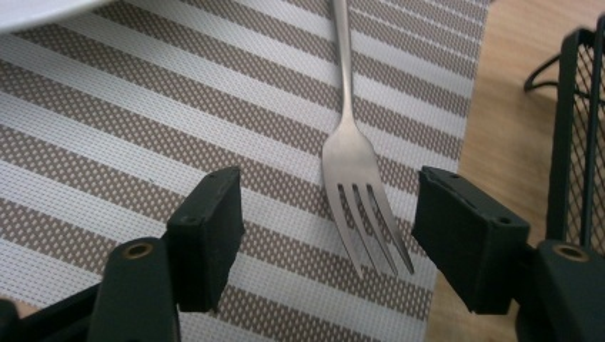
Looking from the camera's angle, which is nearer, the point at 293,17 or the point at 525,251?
the point at 525,251

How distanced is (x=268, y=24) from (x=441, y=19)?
0.089 meters

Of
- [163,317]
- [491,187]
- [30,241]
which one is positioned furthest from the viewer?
[491,187]

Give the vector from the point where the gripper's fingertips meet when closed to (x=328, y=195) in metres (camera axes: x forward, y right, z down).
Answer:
(0.009, 0.002, 0.003)

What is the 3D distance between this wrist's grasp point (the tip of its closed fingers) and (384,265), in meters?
0.038

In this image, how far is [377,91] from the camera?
14.0cm

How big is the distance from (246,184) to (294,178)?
0.019 m

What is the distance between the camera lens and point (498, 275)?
68 millimetres

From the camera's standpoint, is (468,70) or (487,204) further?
(468,70)

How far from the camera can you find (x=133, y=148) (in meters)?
0.116

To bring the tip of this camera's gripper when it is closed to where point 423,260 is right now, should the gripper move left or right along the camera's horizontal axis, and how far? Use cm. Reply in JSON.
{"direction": "right", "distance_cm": 3.9}

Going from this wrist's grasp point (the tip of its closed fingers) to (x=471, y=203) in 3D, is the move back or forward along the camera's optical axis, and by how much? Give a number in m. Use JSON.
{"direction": "back", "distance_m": 0.039}

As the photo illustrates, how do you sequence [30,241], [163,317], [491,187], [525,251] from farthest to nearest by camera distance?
[491,187] > [30,241] > [525,251] > [163,317]

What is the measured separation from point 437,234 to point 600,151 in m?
0.125

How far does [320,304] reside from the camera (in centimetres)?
11.1

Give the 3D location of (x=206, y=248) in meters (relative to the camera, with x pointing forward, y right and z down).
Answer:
(0.064, -0.020, 0.016)

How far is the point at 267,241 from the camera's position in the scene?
114mm

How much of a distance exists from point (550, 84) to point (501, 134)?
0.031 m

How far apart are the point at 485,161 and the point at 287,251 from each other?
9.8 centimetres

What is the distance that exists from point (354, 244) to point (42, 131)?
0.403 feet

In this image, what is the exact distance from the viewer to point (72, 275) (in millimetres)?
101

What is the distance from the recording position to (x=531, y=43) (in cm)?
16.5

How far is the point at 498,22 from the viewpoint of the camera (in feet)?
0.542

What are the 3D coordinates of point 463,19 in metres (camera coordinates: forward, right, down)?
(0.161, 0.084, -0.079)

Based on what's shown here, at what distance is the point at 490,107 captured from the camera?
148mm

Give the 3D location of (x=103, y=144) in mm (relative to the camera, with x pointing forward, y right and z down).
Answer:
(114, -74, -10)

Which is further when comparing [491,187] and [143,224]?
[491,187]
